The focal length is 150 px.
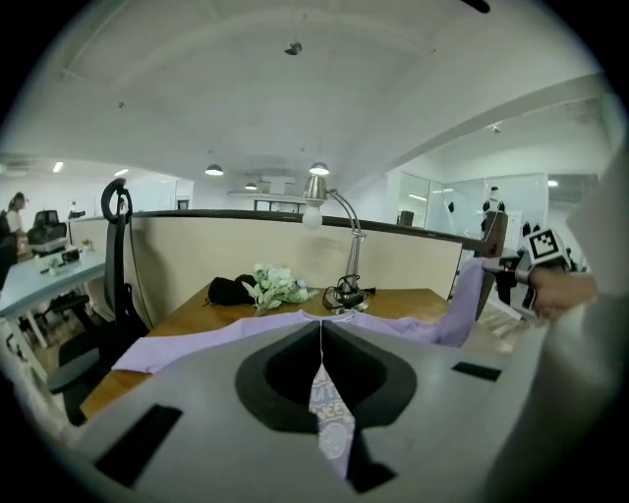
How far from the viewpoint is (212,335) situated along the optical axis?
266mm

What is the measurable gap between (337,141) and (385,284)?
13.501 feet

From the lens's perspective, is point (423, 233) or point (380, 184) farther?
point (380, 184)

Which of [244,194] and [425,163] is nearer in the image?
[425,163]

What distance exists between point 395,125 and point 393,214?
5.929 ft

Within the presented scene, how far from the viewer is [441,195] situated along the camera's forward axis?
308.9cm

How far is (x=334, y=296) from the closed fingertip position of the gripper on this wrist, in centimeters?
38.4

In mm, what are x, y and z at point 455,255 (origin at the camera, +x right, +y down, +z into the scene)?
(721, 38, 611)

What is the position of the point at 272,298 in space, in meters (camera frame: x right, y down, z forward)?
(-0.134, 0.147, 0.415)

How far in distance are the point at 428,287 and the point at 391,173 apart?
3157 mm

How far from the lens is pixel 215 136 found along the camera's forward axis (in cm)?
291.6

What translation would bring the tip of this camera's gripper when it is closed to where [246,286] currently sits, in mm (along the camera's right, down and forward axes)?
(-213, 54, 280)

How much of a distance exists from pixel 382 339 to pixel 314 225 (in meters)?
0.30

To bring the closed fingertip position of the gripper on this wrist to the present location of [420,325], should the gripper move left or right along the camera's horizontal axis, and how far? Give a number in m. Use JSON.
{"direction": "right", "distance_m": 0.282}

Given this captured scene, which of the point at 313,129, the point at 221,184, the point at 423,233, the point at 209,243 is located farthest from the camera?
the point at 221,184

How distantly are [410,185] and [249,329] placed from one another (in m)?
4.12

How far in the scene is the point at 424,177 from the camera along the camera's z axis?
2.95 meters

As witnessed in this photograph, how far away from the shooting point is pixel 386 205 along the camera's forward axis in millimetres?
3036

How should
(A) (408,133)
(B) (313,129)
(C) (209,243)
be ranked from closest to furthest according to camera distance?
(C) (209,243)
(A) (408,133)
(B) (313,129)

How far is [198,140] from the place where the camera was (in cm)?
287.6

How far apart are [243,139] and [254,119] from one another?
33.06 inches

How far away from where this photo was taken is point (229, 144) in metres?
3.37

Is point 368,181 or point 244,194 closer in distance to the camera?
point 368,181

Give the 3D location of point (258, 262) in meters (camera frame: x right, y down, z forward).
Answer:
(-0.229, 0.055, 0.547)

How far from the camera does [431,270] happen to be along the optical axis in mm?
612

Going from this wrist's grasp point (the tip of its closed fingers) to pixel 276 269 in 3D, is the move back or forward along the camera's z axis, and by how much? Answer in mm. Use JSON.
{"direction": "forward", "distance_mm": 326}

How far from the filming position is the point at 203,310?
351mm
